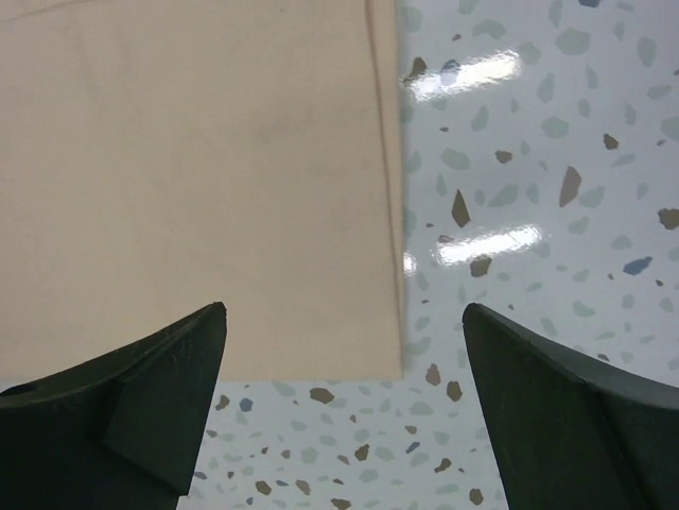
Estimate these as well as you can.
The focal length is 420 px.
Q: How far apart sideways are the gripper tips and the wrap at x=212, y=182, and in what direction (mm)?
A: 98 mm left
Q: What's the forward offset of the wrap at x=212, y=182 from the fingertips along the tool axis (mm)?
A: about 159 mm
